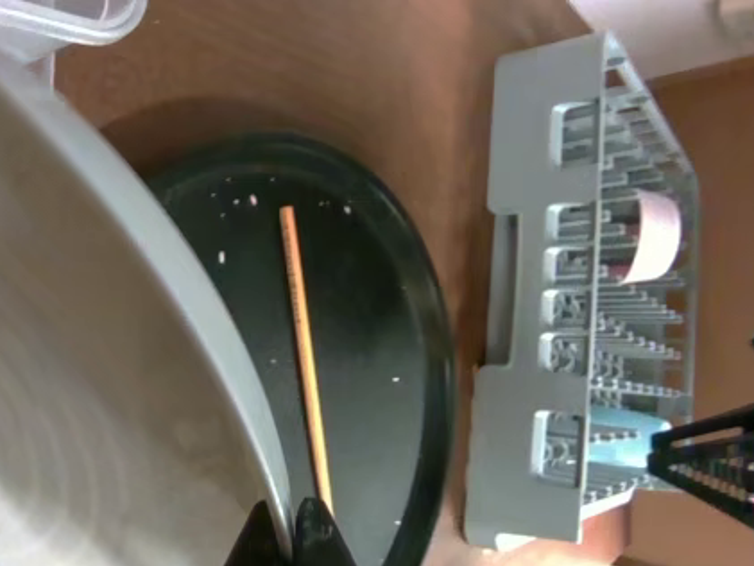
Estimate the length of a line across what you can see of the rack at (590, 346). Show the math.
Actual size ~ 45.3 cm
Edges: (572, 540), (607, 35)
Size in pixels = sqrt((607 - 572)**2 + (540 - 35)**2) = 506 px
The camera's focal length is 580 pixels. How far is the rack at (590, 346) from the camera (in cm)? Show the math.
Depth = focal length * actual size / size in pixels = 580 * 45.3 / 506 = 51.9 cm
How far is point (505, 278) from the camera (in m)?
0.573
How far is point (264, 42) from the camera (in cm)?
35.6
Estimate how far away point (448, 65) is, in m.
0.521
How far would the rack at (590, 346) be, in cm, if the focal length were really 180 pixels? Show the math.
Depth = focal length * actual size / size in pixels = 180 * 45.3 / 506 = 16.1 cm
